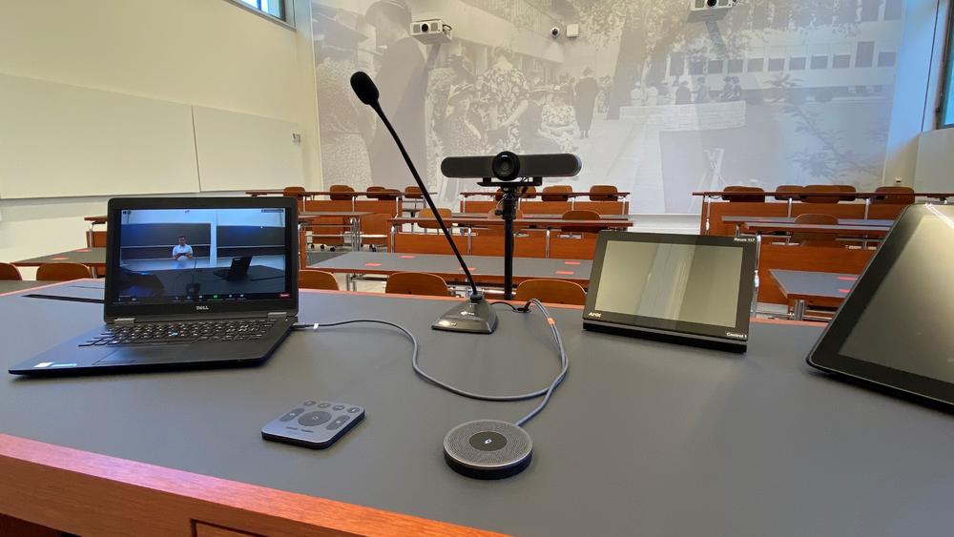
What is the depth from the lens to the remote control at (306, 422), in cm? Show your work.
Opposite edges: (261, 435), (364, 410)
Actual size across the line of sight ≈ 13.3 cm
Apparent size = sqrt((364 - 261)^2 + (435 - 410)^2) = 106 px
Focal length ≈ 480 px
Distance = focal length * actual size / apparent size = 480 * 13.3 / 106 = 60.2 cm
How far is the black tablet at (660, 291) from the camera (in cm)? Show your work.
Opposite edges: (586, 290), (756, 290)
Actual size across the line of sight ≈ 33.1 cm
Apparent size = 756 - 586 = 170 px
Distance = focal length * actual size / apparent size = 480 * 33.1 / 170 = 93.5 cm
